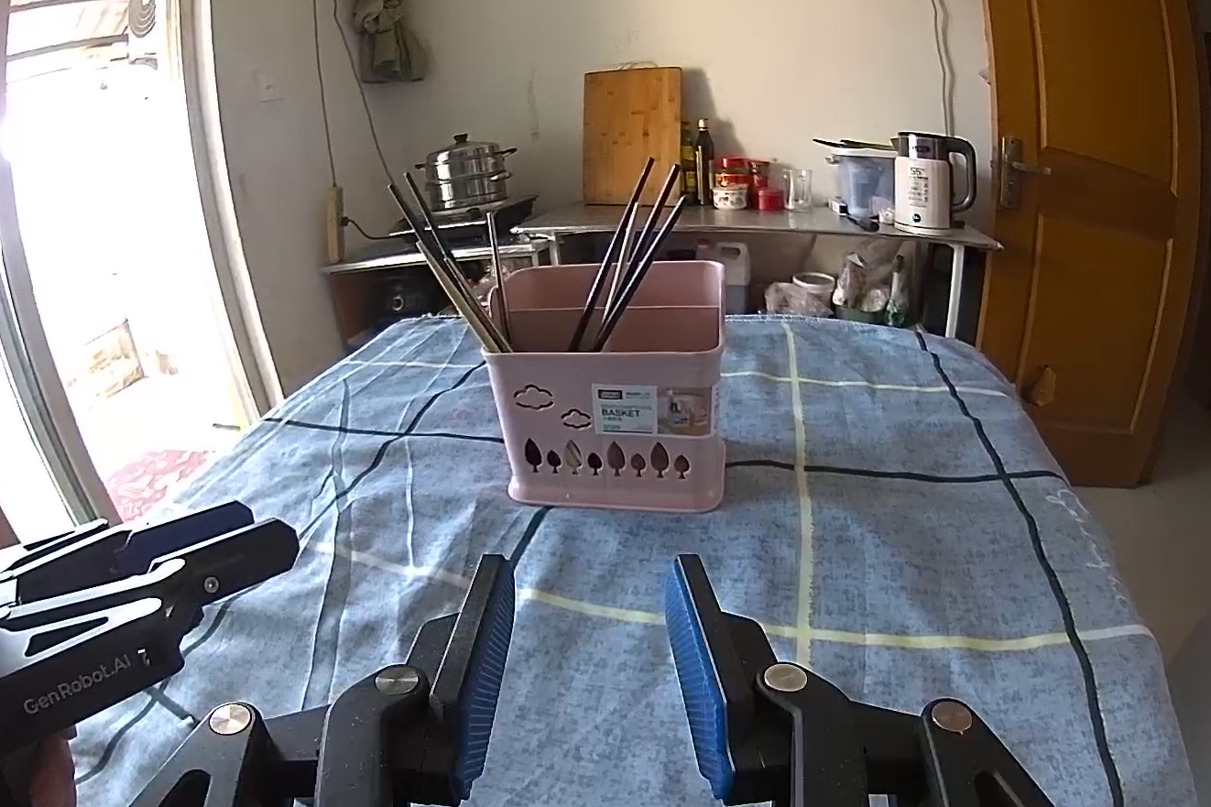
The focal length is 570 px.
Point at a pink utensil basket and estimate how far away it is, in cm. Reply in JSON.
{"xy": [616, 430], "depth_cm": 34.7}
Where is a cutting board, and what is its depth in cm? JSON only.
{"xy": [632, 107], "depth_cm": 148.8}
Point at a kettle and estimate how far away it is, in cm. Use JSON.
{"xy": [921, 157], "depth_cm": 99.2}
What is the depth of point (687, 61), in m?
1.411
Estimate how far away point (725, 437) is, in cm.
43.2
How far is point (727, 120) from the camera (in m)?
1.468
